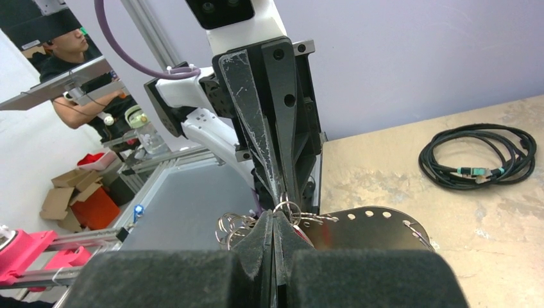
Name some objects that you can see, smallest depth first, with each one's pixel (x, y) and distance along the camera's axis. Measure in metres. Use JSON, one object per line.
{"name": "dark metal plate", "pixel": [364, 227], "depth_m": 0.151}
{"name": "coiled black cable", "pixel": [520, 165], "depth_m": 0.438}
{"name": "pink plastic bracket", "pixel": [24, 248], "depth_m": 0.734}
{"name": "clear plastic bottle", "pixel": [148, 135], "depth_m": 1.137}
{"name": "cardboard box", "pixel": [72, 187], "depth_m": 2.156}
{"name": "orange box", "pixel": [97, 211], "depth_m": 2.270}
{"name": "red and white container", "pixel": [105, 159], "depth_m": 2.412}

